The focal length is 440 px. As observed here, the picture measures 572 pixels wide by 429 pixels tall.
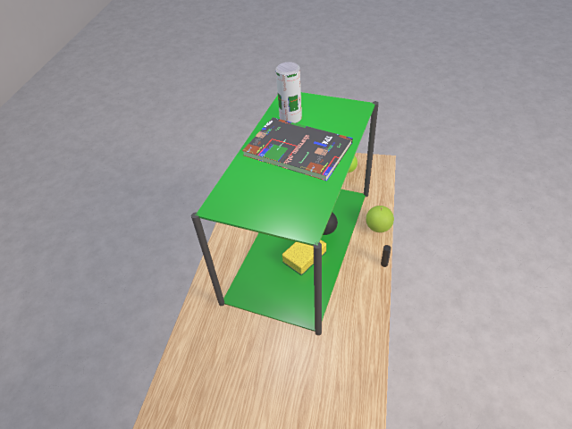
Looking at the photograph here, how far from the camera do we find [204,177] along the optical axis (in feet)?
8.129

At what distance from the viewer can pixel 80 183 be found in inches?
98.52

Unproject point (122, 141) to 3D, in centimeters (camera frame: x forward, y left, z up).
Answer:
(275.9, 102.8, 45.9)

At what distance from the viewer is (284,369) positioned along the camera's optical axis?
95.4 cm

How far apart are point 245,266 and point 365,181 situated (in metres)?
0.424

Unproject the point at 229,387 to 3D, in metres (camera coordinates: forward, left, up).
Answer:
(0.934, 0.121, -0.369)

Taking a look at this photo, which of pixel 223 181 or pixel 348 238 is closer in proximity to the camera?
pixel 223 181

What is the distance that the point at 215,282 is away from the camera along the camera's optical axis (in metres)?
1.002

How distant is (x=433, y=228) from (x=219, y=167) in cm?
121.8

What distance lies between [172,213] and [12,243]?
806 mm

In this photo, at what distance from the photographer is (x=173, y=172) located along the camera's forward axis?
99.22 inches

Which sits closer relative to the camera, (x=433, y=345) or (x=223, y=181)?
(x=223, y=181)

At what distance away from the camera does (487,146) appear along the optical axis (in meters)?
2.523

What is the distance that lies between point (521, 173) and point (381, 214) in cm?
157.4

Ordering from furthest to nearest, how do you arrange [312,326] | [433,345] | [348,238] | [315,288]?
1. [433,345]
2. [348,238]
3. [312,326]
4. [315,288]

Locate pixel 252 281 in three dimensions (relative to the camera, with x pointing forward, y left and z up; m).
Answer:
(1.112, 0.085, -0.169)

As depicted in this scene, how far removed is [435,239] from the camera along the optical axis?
207.5 centimetres

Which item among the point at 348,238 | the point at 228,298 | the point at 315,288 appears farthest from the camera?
the point at 348,238

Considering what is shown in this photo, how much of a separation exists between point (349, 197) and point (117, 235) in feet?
4.563

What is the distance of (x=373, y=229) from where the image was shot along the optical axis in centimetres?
117.8

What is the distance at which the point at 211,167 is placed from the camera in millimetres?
2534

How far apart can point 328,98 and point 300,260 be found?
41.3 centimetres

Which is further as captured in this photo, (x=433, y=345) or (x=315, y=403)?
(x=433, y=345)
